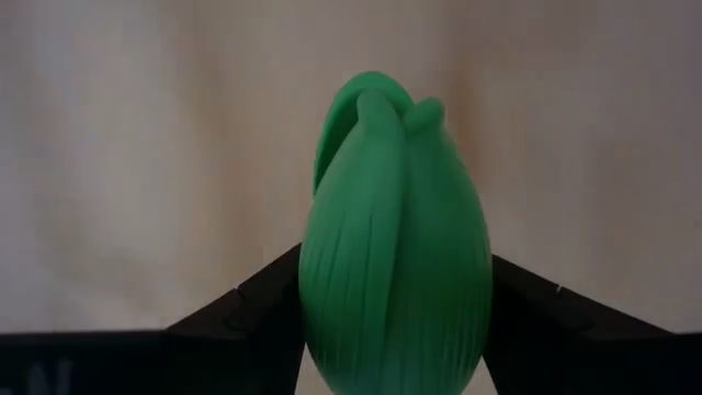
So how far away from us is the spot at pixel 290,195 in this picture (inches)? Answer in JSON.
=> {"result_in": 7.2}
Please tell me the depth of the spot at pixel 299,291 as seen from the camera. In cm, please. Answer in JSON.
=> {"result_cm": 8.1}
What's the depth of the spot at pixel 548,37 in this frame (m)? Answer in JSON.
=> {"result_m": 0.140}
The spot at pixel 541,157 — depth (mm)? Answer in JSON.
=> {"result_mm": 153}
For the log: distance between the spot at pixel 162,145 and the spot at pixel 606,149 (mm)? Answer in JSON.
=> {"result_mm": 212}
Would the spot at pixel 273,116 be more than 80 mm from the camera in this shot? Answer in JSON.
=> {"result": true}
